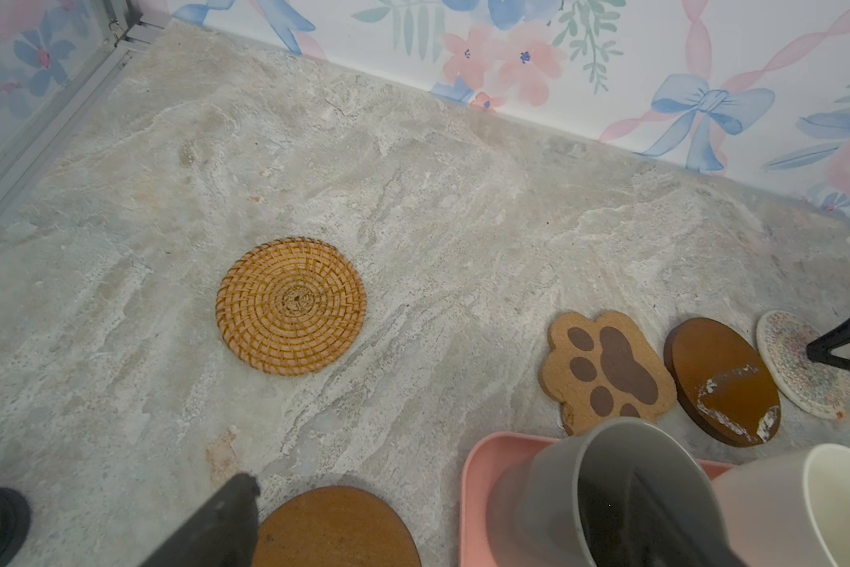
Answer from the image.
Quick one: is the tall grey mug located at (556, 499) closer to the lens than the wooden round coaster located at (727, 395), or farther? Format: JSON

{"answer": "closer"}

Answer right or left: where is the rattan coaster located at (291, 300) relative to the tall grey mug in the photo? Format: JSON

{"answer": "left"}

Getting the rattan coaster located at (291, 300) to the wooden round coaster located at (727, 395) means moving it which way on screen, right or left? Format: JSON

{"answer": "right"}

Which way does the rattan coaster located at (291, 300) need to move relative to the camera to reach the tall grey mug, farther or closer? Format: JSON

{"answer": "closer"}

Is the rattan coaster located at (291, 300) down or up from the wooden round coaster located at (727, 395), going by the image? Format: JSON

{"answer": "up"}

